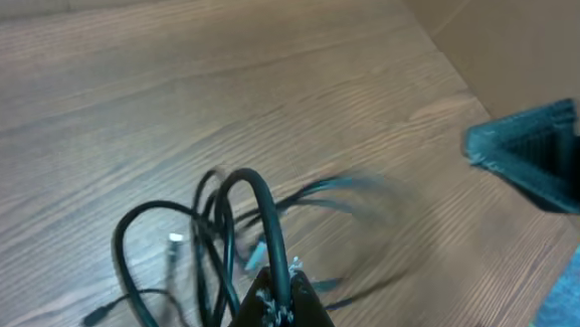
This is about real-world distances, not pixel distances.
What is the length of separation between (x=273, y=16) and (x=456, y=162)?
46.9 centimetres

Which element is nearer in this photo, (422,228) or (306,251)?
(306,251)

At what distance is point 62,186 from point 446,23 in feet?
2.750

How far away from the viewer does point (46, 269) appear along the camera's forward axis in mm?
348

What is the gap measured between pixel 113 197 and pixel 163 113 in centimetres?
14.0

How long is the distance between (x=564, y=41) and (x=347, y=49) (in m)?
0.410

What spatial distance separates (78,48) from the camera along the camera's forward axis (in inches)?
18.25

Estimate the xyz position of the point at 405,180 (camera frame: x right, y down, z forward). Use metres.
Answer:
(0.210, 0.031, 0.595)

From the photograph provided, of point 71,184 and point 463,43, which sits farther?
point 463,43

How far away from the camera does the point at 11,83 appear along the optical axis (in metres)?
0.411

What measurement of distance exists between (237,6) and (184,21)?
0.114 metres

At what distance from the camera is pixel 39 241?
0.356m

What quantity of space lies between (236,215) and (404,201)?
0.319m

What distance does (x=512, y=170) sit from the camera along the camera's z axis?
0.168m

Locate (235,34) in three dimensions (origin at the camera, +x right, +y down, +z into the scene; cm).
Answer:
(-9.6, -22.9, 58.3)

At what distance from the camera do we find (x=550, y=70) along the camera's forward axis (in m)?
0.659

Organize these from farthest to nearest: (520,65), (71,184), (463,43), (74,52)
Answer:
(463,43), (520,65), (74,52), (71,184)

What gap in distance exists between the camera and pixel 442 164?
0.649 m

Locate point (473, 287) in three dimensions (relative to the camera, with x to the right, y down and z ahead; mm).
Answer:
(317, 213, 556)

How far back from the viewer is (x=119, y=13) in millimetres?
511

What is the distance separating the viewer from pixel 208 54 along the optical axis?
544mm

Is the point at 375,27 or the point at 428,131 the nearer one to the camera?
the point at 428,131

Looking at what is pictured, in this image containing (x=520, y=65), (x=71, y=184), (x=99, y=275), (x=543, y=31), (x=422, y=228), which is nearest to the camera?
(x=99, y=275)
